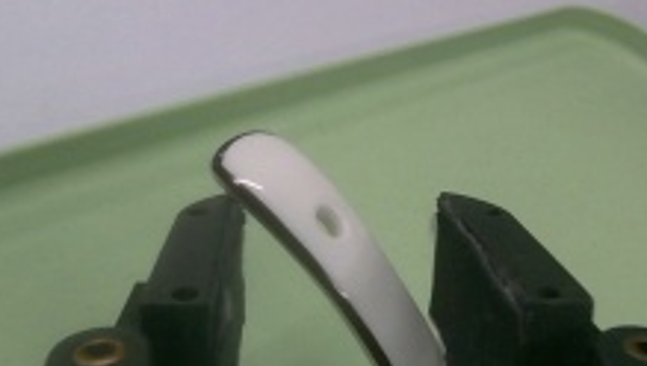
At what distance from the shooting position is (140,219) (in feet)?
0.543

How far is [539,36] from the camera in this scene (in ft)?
1.024

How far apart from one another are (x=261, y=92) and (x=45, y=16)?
0.276ft

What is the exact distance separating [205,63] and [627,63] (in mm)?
214

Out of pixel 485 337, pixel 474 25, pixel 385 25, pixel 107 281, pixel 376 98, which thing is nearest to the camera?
pixel 485 337

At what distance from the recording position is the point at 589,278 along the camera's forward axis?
0.667 feet

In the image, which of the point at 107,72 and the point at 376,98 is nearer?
the point at 107,72

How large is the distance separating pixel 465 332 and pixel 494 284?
1.2cm

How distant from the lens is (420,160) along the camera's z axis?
22.0 centimetres

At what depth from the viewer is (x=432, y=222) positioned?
200 mm

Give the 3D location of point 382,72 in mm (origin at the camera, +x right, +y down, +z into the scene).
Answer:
(22, -41, 245)

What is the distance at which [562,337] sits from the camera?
0.075 meters

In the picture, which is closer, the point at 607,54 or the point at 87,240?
the point at 87,240

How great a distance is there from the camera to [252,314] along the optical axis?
0.156 meters

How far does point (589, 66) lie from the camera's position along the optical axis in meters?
0.311

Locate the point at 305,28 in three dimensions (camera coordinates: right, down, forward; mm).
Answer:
(-8, -63, 265)

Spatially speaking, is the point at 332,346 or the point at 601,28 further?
the point at 601,28

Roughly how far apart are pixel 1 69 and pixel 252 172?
0.471 ft

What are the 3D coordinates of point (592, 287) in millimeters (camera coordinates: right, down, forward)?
(82, 32, 201)

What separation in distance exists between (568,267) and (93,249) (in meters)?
0.143

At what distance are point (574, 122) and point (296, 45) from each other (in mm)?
117

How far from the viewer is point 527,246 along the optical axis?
3.48 inches

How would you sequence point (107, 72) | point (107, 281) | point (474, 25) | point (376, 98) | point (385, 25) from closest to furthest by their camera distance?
point (107, 281), point (107, 72), point (376, 98), point (385, 25), point (474, 25)
